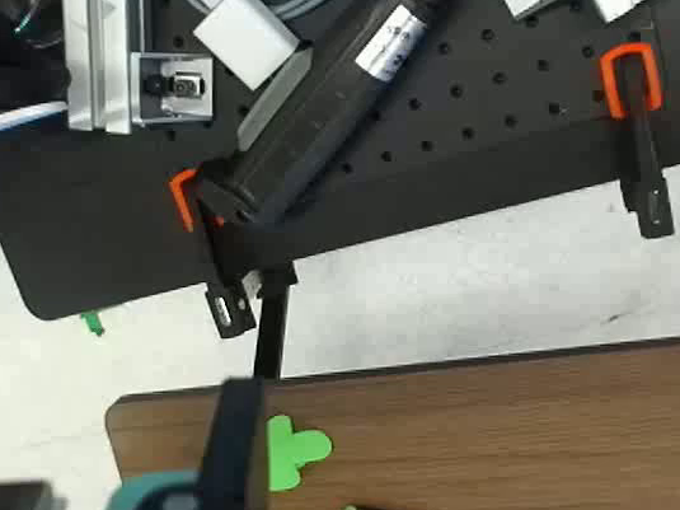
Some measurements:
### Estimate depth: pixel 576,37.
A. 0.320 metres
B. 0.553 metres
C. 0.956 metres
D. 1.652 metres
B. 0.553 metres

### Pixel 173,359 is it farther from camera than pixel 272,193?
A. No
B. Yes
B. Yes

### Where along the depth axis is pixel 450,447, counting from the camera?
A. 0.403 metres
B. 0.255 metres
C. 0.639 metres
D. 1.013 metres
C. 0.639 metres

